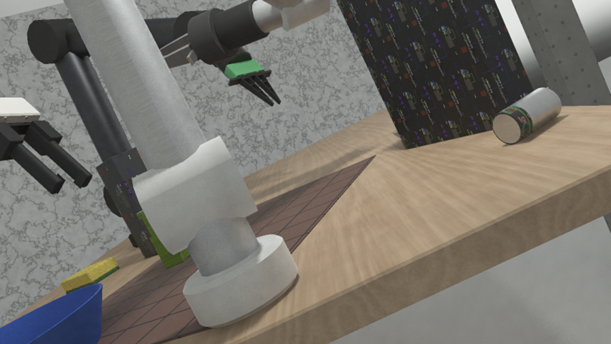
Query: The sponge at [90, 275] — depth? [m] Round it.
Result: 0.92 m
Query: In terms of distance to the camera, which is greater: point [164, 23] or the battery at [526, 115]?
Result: point [164, 23]
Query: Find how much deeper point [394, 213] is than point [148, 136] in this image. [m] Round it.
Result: 0.07 m
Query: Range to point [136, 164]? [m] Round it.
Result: 0.90 m
